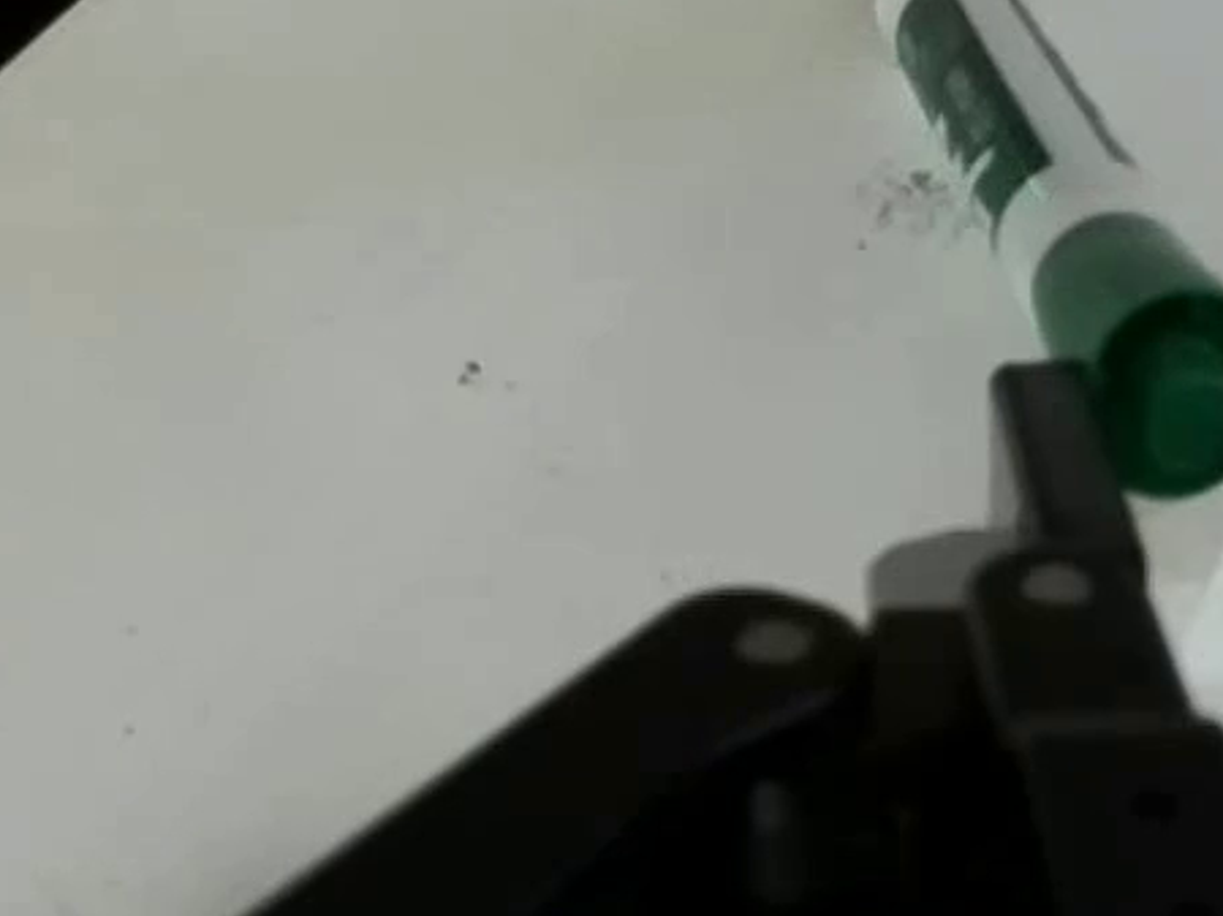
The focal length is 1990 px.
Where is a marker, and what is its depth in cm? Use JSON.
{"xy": [1145, 319], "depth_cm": 16.9}
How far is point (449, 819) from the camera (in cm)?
10.3
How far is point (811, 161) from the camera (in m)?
0.266
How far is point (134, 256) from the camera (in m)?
0.266
